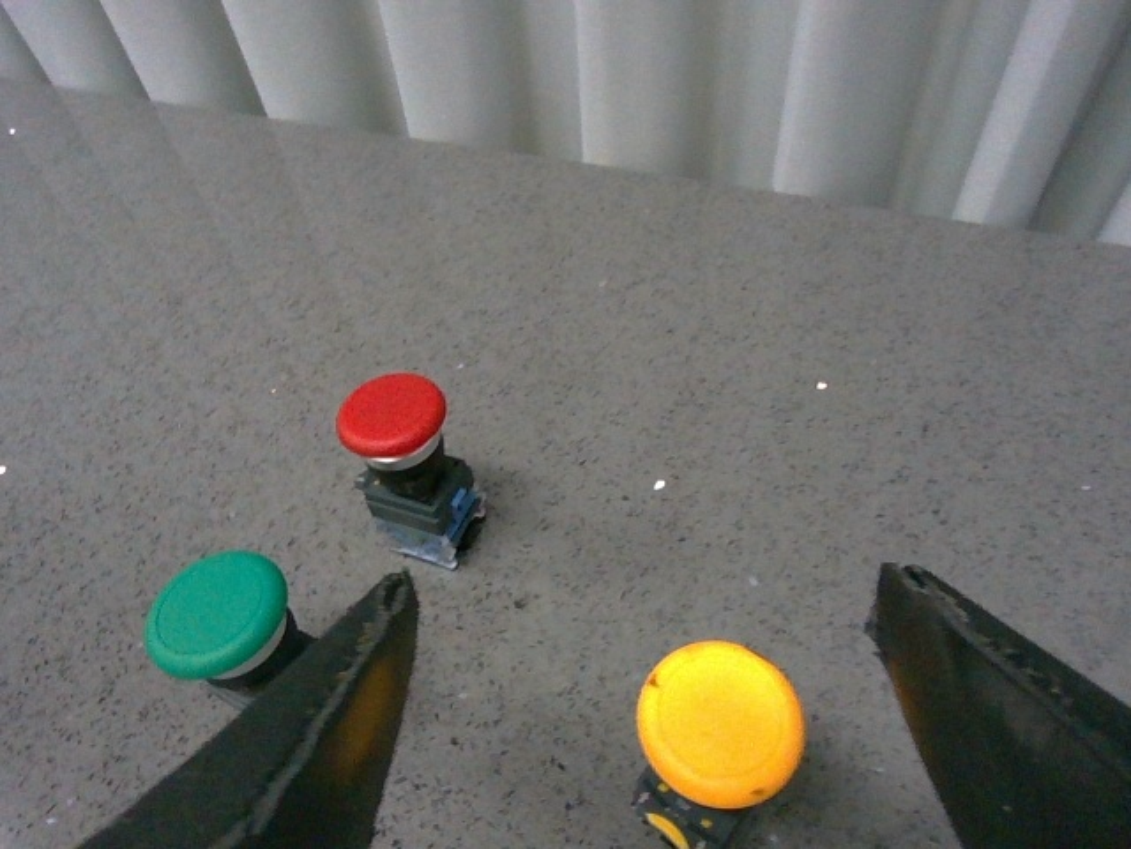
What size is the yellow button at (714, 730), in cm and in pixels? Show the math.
Real size ~ 3.9 cm
Opposite edges: (664, 781), (778, 667)
Size in pixels = sqrt((778 - 664)**2 + (781 - 667)**2) = 161 px
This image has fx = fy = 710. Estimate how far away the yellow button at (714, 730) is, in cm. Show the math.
Distance = focal length * real size / size in pixels = 710 * 3.9 / 161 = 17.2 cm
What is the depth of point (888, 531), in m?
0.285
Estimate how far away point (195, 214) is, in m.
0.512
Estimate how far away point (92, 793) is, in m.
0.237
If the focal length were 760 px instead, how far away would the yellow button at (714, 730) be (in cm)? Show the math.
Distance = focal length * real size / size in pixels = 760 * 3.9 / 161 = 18.4 cm
